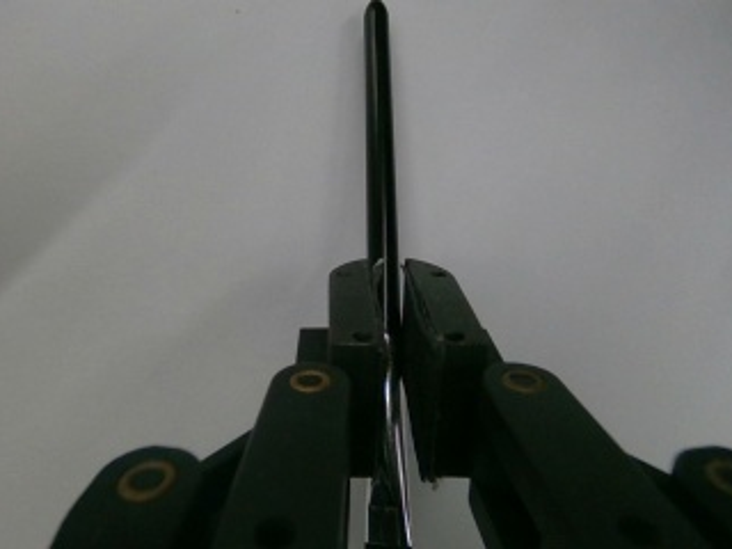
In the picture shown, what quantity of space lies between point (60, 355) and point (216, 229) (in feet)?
0.158

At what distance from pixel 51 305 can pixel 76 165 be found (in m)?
0.039

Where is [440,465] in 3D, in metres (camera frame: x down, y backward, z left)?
(0.031, -0.080, -0.012)

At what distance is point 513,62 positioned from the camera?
15.3 cm

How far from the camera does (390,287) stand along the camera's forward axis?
0.107 m

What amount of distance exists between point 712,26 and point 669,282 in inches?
3.59

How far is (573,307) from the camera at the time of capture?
0.429 feet

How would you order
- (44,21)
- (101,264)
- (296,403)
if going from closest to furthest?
1. (296,403)
2. (101,264)
3. (44,21)

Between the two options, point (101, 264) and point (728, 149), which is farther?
point (728, 149)

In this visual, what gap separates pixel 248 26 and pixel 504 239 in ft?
0.326

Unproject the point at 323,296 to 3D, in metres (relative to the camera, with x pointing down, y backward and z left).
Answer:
(0.006, -0.125, 0.011)

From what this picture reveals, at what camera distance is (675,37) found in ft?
0.529

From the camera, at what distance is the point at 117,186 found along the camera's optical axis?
129 millimetres

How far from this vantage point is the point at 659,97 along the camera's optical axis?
0.504ft

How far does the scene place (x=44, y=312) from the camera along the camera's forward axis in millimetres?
117

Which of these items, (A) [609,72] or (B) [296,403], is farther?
(A) [609,72]

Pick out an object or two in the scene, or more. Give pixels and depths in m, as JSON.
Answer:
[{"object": "pen", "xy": [378, 149], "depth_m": 0.134}]

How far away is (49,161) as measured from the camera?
130 mm
